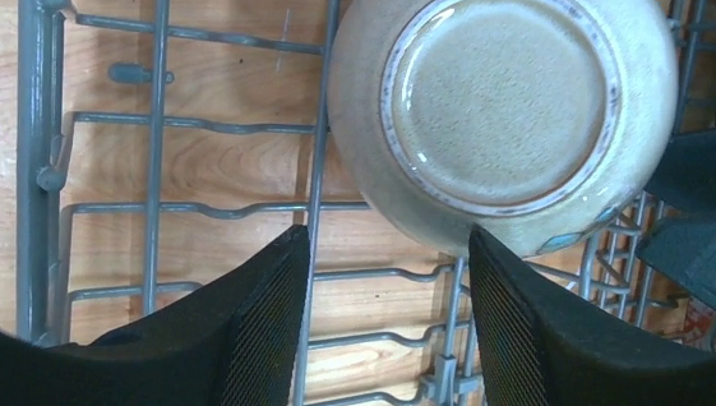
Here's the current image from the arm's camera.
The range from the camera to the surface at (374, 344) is 24.6 cm.
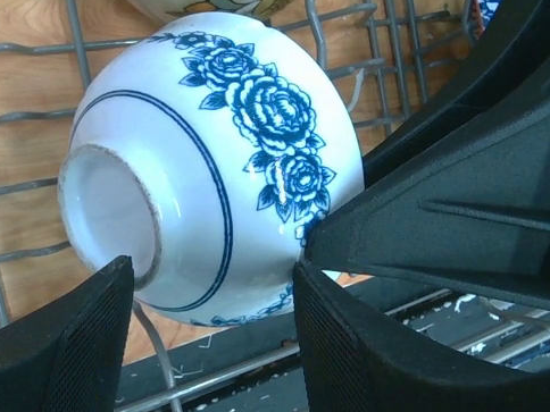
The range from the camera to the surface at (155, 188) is 13.0 cm.
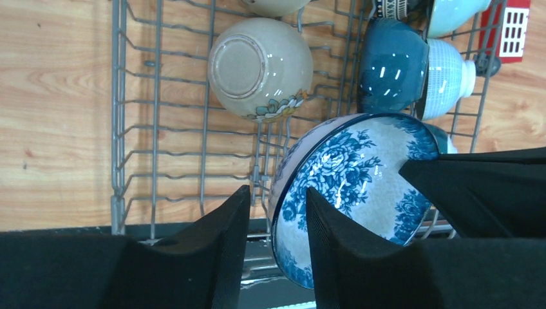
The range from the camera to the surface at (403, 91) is 31.0 cm.
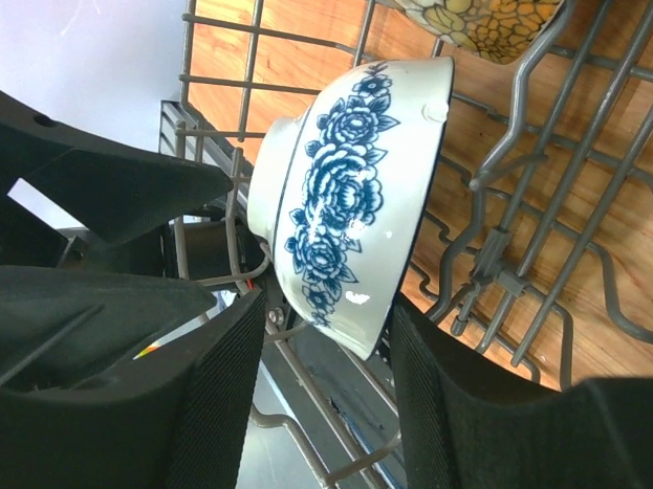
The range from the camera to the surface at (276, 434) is 40.4 cm.
